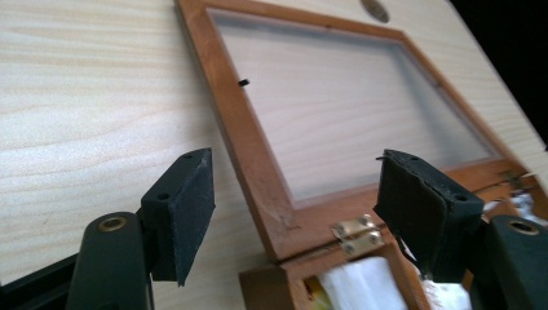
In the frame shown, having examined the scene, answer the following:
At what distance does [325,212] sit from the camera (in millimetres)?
130

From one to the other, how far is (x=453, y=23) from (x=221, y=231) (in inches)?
20.63

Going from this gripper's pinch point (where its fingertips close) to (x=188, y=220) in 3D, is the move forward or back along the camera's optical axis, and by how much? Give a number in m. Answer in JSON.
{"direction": "back", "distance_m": 0.039}

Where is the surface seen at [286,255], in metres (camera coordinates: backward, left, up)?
(-0.111, -0.005, -0.040)

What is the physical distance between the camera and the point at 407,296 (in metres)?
0.13

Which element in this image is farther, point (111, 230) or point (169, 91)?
point (169, 91)

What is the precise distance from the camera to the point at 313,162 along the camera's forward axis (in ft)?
0.67

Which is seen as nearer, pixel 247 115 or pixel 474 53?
pixel 247 115

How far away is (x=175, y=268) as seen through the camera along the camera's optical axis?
0.07 meters

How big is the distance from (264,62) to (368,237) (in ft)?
0.51

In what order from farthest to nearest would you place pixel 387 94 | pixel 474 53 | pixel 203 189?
pixel 474 53 → pixel 387 94 → pixel 203 189

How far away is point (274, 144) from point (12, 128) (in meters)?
0.14

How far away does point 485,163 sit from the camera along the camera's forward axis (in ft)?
0.72

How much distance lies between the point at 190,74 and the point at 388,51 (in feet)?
0.76

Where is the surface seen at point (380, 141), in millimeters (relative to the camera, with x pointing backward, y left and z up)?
(-249, -94, 12)

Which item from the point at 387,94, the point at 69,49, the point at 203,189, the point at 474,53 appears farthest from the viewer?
the point at 474,53

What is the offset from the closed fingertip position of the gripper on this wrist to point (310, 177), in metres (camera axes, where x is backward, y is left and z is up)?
(-0.082, -0.016, -0.008)

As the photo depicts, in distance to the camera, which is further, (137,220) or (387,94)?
(387,94)

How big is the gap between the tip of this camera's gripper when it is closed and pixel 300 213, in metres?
0.02

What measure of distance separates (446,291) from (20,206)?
218mm

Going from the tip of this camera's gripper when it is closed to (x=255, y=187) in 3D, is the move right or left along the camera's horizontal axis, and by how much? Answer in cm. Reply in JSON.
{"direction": "left", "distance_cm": 1.8}

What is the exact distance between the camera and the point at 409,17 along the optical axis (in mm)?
393

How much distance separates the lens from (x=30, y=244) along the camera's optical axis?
0.12 m

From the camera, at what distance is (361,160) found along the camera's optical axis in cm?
22.6

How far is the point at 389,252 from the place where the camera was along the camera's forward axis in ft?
0.45

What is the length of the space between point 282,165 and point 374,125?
11.1 cm

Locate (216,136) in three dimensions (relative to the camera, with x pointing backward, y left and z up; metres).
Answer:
(-0.176, 0.036, 0.012)
